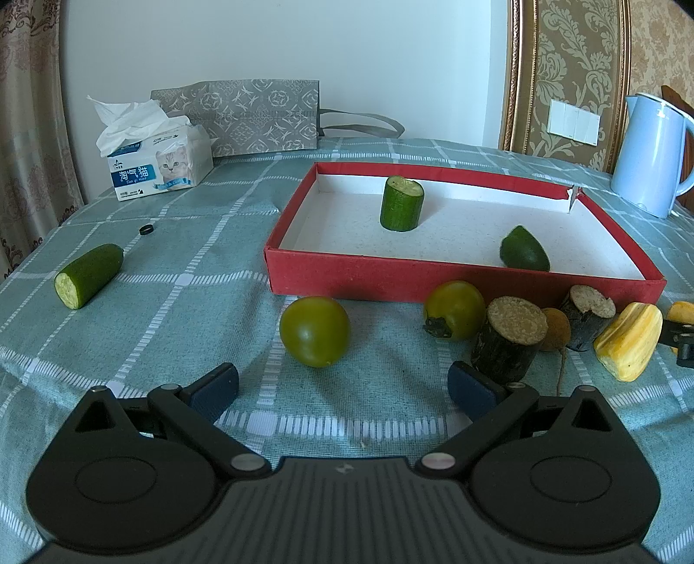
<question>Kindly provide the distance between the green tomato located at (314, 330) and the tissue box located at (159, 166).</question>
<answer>13.9 inches</answer>
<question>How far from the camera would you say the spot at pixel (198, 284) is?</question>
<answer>8.6 inches</answer>
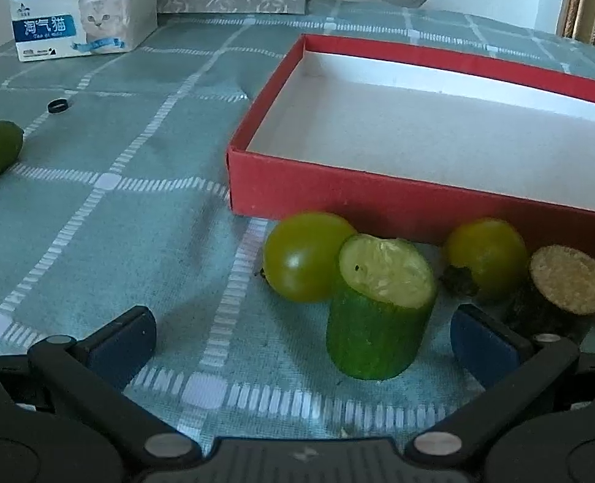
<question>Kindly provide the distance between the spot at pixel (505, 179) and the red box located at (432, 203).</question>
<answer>3.5 inches</answer>
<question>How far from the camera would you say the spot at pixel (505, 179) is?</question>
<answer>9.5 inches</answer>
